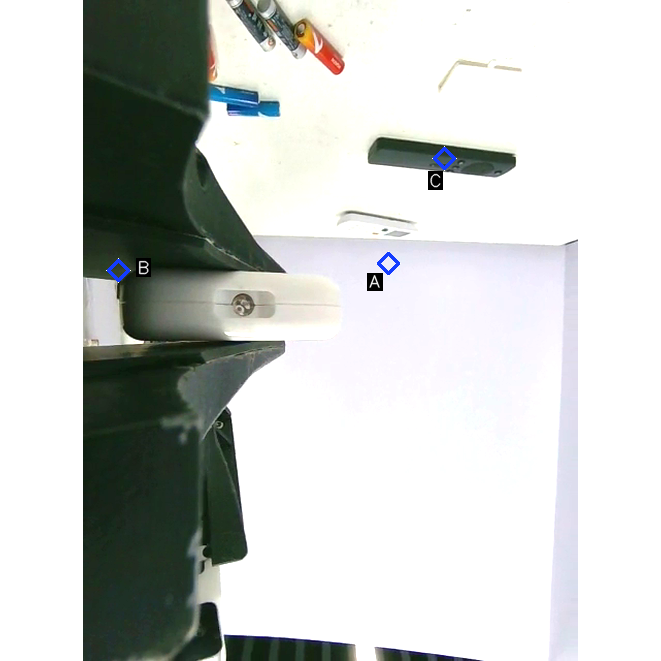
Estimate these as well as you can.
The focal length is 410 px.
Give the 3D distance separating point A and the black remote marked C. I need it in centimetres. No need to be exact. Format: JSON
{"value_cm": 45}

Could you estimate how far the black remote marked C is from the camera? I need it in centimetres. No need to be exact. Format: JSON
{"value_cm": 40}

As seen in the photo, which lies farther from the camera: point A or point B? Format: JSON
{"value": "point A"}

